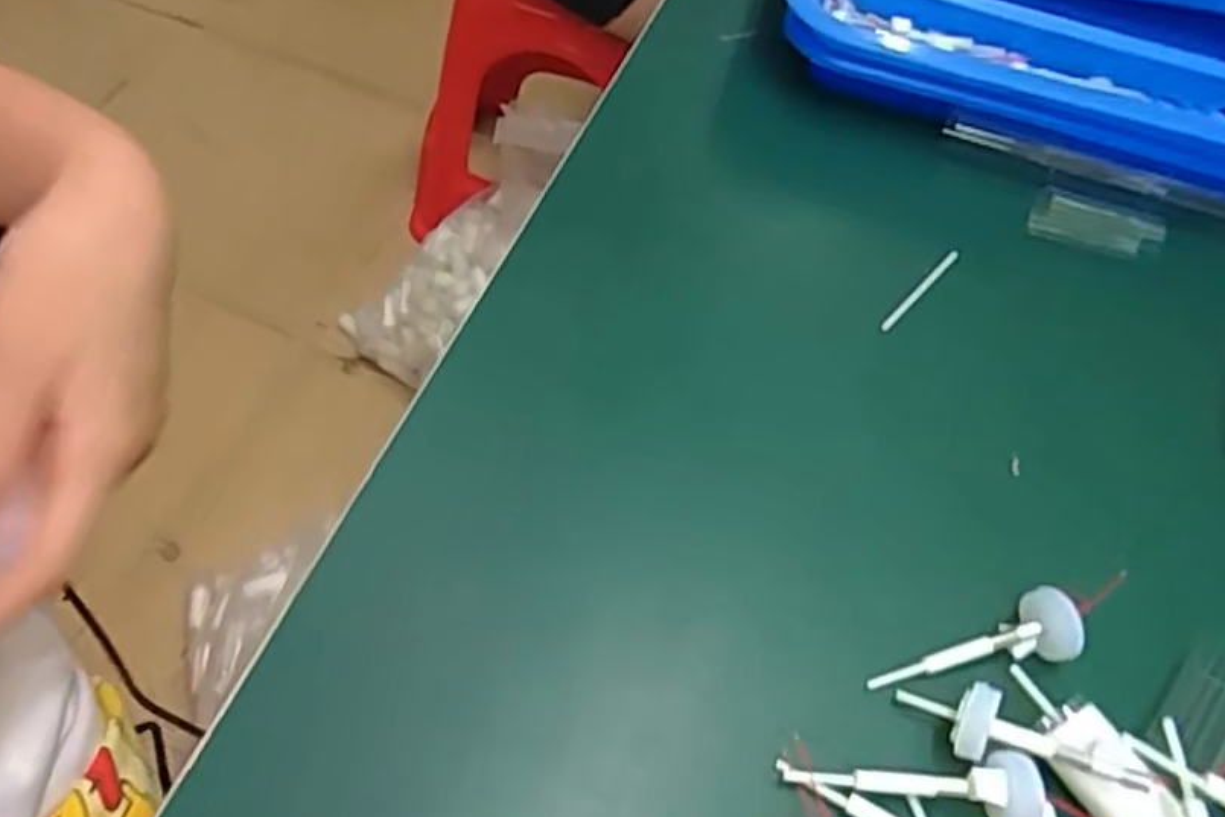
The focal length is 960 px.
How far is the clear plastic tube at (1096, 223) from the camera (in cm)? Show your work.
Edge pixels: (1030, 208), (1163, 242)
True size ≈ 5.9 cm
Size in pixels = √((1163 − 1030)² + (242 − 208)²) = 137 px
Distance = focal length × true size / size in pixels = 960 × 5.9 / 137 = 41.3 cm
